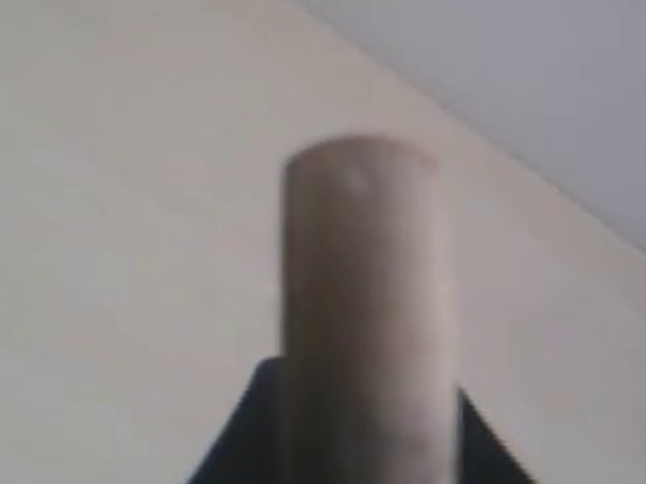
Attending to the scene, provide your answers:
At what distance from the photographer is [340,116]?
20.83 inches

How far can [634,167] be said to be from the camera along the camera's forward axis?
579 mm

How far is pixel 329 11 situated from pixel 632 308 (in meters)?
0.249

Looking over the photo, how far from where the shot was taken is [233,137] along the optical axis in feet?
1.558

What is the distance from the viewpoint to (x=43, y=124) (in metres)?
0.413

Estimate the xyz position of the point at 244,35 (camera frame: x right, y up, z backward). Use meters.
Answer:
(-0.039, 0.102, -0.512)

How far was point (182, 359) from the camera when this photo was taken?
404mm

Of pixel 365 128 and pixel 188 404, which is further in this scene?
pixel 365 128

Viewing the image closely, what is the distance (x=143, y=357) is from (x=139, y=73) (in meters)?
0.133

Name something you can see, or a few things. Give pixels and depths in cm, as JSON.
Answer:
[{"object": "paint brush", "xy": [363, 378], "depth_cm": 7.3}]

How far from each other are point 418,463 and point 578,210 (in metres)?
0.568

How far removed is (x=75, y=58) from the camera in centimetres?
43.9

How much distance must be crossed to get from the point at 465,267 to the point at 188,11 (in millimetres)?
188

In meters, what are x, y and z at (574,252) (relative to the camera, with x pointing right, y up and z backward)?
(0.144, -0.006, -0.604)

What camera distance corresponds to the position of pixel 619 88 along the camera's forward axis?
53.8 cm

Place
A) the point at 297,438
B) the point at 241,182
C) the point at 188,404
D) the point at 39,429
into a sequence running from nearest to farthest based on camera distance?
the point at 297,438, the point at 39,429, the point at 188,404, the point at 241,182

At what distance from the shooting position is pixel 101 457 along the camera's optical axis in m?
0.367

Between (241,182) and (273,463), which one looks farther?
(241,182)
